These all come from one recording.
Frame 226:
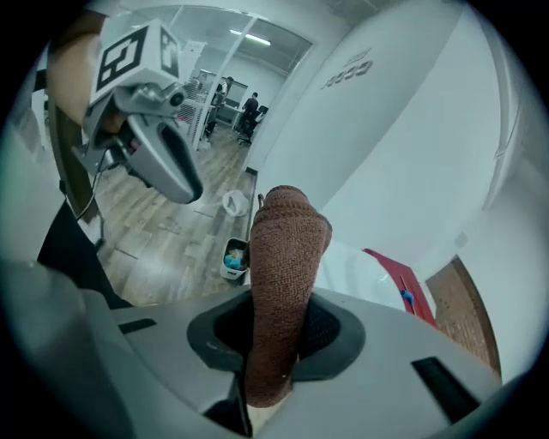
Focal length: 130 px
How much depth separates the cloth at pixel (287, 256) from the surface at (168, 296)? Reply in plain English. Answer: Measured from the camera, the surface at (168, 296) sits behind the cloth at pixel (287, 256) by 19.7 inches.
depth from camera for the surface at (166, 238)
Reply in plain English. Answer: The distance between the lens and the surface at (166, 238) is 31.1 inches.
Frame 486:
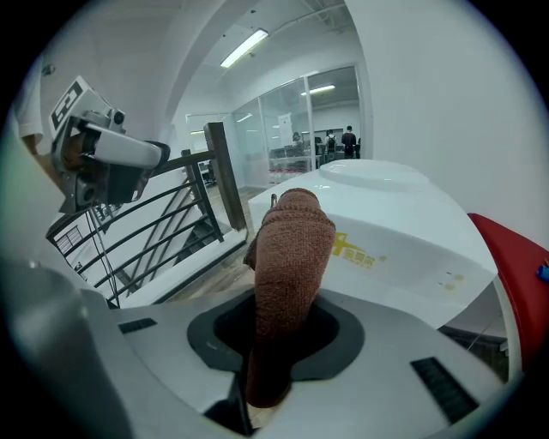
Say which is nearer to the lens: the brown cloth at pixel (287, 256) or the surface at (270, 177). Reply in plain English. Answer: For the brown cloth at pixel (287, 256) versus the surface at (270, 177), closer to the camera is the brown cloth at pixel (287, 256).
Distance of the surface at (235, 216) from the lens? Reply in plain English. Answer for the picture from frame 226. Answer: The distance between the lens and the surface at (235, 216) is 52.6 inches.
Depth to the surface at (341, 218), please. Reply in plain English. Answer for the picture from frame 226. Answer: From where the picture was taken, the surface at (341, 218) is about 16.3 inches away.
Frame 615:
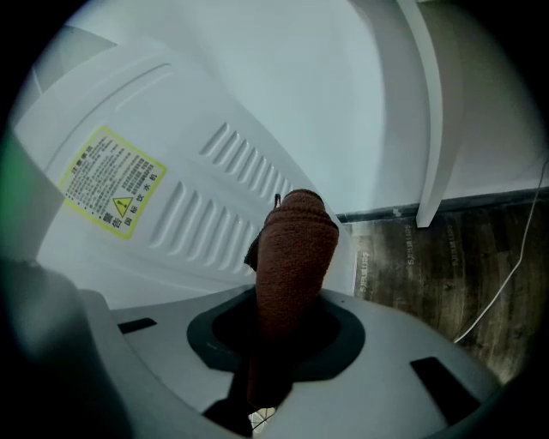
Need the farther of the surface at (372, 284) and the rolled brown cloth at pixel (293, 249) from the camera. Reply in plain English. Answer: Of the surface at (372, 284) and the rolled brown cloth at pixel (293, 249), the one farther from the camera is the surface at (372, 284).
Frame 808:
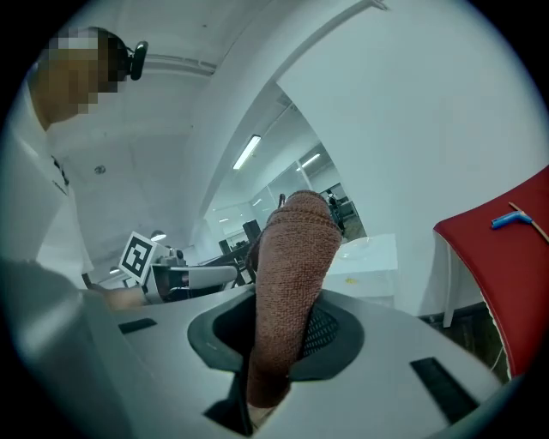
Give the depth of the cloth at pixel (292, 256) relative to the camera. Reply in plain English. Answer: From the look of it, the cloth at pixel (292, 256) is 2.8 inches from the camera.
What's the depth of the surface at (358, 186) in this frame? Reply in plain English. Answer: The surface at (358, 186) is at a depth of 31.7 inches.
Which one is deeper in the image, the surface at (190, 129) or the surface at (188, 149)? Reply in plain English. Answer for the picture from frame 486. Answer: Of the pair the surface at (188, 149) and the surface at (190, 129), the one farther out is the surface at (190, 129).
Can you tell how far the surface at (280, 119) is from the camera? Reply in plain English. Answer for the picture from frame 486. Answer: The camera sees the surface at (280, 119) at a depth of 96.8 inches.
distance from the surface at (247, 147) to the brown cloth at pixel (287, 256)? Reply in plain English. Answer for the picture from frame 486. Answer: The real-world distance between the surface at (247, 147) and the brown cloth at pixel (287, 256) is approximately 163.6 inches.
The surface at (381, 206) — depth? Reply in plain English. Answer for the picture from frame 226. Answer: The surface at (381, 206) has a depth from the camera of 15.2 inches.
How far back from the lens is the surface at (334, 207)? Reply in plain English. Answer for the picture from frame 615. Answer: The surface at (334, 207) appears at a camera distance of 21.9 inches.
